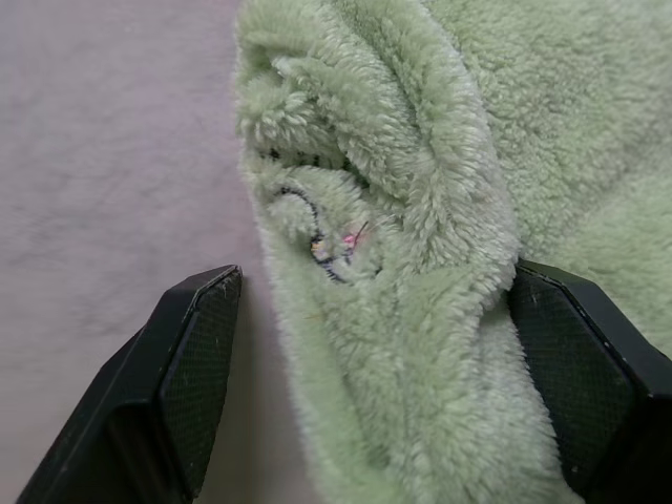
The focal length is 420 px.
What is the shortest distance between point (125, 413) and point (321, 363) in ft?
0.128

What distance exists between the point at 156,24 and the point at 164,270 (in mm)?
76

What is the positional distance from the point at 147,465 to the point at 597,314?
0.251 ft

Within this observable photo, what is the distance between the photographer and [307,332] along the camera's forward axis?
9.0 centimetres

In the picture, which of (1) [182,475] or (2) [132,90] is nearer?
(1) [182,475]

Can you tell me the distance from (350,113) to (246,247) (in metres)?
0.042

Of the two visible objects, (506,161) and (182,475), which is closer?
(182,475)

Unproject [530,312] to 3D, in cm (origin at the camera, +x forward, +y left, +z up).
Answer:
(8.3, -4.0, -1.2)

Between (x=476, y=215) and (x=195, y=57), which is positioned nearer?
(x=476, y=215)

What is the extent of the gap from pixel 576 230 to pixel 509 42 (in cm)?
4.7

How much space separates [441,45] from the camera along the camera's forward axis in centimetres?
8.1

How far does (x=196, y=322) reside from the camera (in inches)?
2.87

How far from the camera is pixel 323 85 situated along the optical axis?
0.086 meters

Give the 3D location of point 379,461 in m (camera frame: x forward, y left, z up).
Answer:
(0.076, -0.009, -0.039)

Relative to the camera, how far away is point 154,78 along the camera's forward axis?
116 millimetres

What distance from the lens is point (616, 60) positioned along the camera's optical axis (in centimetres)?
9.5

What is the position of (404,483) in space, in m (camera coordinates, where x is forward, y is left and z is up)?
(0.073, -0.013, -0.041)

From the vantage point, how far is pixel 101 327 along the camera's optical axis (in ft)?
0.328

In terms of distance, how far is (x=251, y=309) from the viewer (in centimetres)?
10.4

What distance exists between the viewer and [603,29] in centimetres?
9.4

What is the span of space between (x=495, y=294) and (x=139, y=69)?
0.111 m
